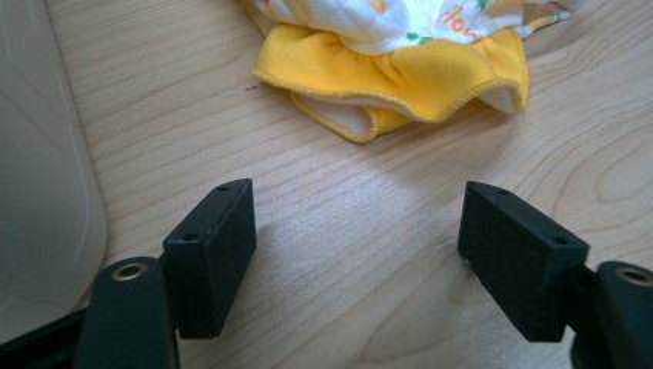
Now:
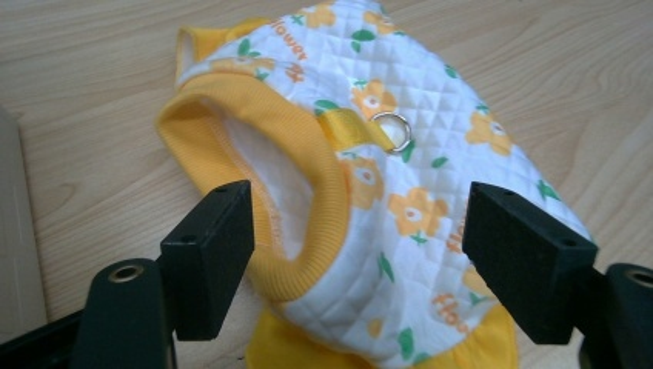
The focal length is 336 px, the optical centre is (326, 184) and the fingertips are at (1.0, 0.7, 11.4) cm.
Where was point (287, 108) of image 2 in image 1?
out of view
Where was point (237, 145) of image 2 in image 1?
out of view
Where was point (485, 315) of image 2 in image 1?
[494, 34]
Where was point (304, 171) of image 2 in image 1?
out of view
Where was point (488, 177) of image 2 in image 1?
out of view
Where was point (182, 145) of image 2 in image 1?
out of view
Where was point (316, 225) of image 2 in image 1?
out of view
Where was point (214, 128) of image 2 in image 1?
out of view
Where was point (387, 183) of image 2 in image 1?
out of view
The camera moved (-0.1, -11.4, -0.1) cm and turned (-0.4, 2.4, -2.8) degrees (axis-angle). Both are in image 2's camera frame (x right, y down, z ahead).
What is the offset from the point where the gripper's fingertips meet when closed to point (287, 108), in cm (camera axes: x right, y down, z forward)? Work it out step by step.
Same point in image 1: out of view, so can't triangulate
Estimated depth: about 14.8 cm
Right of the camera = (x - centre x) * depth / focal length = (287 - 326) * 14.8 / 336 = -1.7 cm
Down from the camera = (y - centre y) * depth / focal length = (108 - 184) * 14.8 / 336 = -3.3 cm
Offset = (right, down, depth) - fingertips = (-1.7, -3.3, 14.8) - (1.0, 0.7, 11.4) = (-2.7, -4.0, 3.4) cm
Between the fingers? no
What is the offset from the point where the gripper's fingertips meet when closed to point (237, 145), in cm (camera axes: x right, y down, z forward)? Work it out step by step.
Same point in image 1: out of view, so can't triangulate
Estimated depth: about 16.5 cm
Right of the camera = (x - centre x) * depth / focal length = (237 - 326) * 16.5 / 336 = -4.4 cm
Down from the camera = (y - centre y) * depth / focal length = (145 - 184) * 16.5 / 336 = -1.9 cm
Offset = (right, down, depth) - fingertips = (-4.4, -1.9, 16.5) - (1.0, 0.7, 11.4) = (-5.4, -2.6, 5.1) cm
Between the fingers? no
